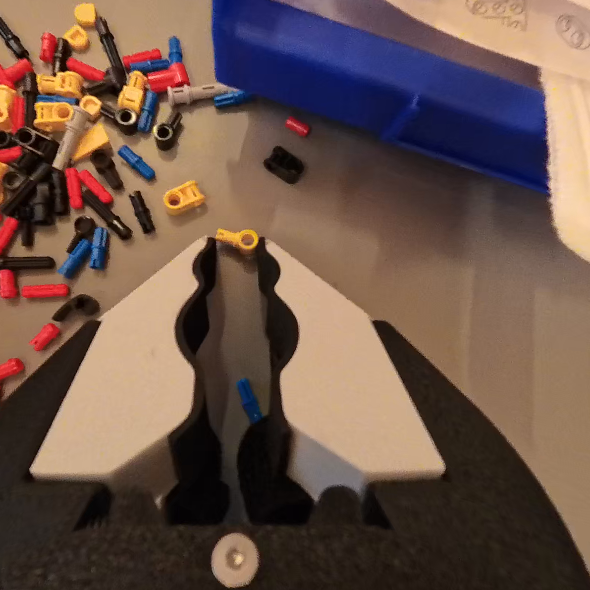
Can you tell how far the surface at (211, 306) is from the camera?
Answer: Around 15.0 cm
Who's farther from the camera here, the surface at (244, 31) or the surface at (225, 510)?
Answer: The surface at (225, 510)
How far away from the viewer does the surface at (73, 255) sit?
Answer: Around 13.5 cm
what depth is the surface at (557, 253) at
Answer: Around 18.8 cm
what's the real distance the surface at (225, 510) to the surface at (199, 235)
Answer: Around 10.2 cm
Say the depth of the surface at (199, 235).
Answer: Around 15.2 cm
